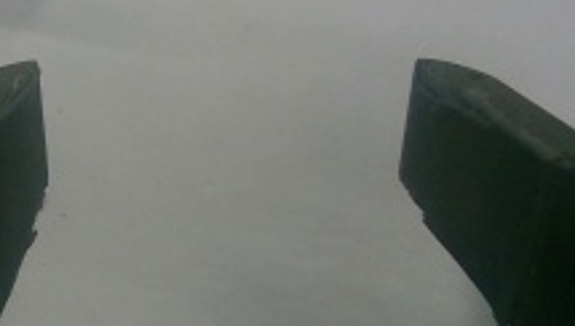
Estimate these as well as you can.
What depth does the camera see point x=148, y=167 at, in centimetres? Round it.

17 centimetres

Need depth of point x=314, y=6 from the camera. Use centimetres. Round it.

20 centimetres

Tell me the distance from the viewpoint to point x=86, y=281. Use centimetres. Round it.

15 centimetres

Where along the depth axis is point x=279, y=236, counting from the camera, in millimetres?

159 millimetres

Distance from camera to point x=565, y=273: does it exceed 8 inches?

No

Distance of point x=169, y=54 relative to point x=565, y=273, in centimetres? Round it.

13 centimetres

